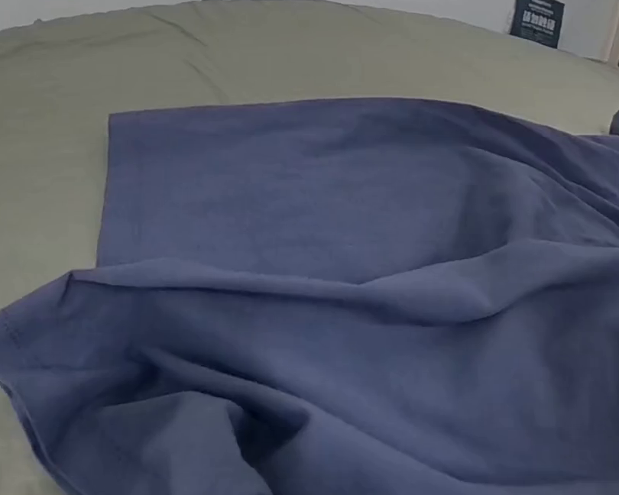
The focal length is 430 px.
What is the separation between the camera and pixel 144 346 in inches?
5.86

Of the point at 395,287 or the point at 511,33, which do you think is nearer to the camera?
the point at 395,287

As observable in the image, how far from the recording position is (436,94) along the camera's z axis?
42.7 centimetres

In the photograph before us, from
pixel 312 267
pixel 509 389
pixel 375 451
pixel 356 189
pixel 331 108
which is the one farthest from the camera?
pixel 331 108

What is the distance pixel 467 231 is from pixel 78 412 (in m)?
0.21

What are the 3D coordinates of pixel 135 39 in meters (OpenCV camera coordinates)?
(-0.204, -0.281, 0.501)

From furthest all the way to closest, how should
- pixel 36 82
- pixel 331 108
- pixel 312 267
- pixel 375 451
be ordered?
pixel 36 82, pixel 331 108, pixel 312 267, pixel 375 451

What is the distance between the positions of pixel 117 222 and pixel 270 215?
8.0 cm

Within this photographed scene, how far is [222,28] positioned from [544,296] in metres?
0.53

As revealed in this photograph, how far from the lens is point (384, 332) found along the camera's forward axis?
0.577 feet

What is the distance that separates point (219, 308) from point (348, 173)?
0.14 m

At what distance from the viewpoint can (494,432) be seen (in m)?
0.15

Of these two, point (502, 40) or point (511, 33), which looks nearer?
point (502, 40)

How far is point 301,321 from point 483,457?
0.09 m

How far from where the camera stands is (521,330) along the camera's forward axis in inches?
7.37

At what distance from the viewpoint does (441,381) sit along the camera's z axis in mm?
165

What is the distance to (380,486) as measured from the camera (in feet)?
0.41

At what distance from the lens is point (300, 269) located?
0.20 metres

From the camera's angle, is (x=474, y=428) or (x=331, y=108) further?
(x=331, y=108)

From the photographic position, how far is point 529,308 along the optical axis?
19.5 centimetres

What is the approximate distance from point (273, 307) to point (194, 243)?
0.06 metres

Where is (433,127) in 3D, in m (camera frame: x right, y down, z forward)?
(0.094, -0.090, 0.315)

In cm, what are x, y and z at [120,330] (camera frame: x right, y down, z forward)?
(-7.0, 3.0, 14.9)
